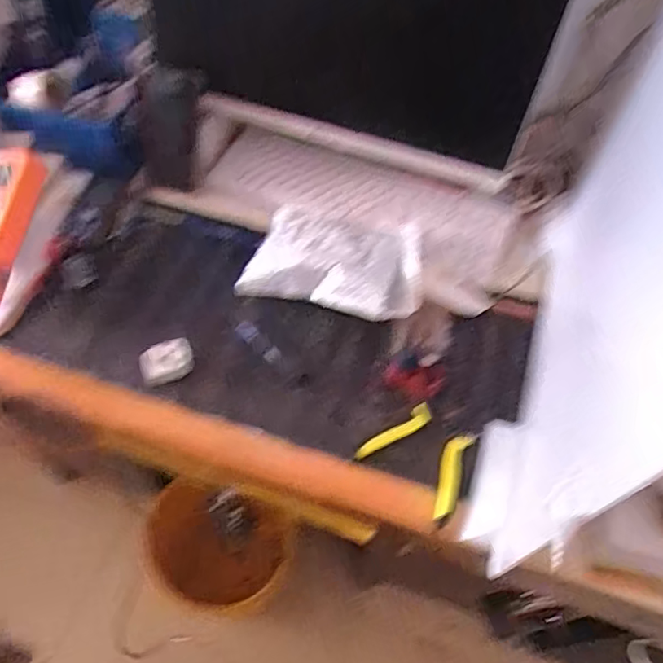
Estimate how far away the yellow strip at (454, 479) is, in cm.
59.7
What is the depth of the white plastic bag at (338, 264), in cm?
73.3
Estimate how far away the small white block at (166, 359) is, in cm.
65.0
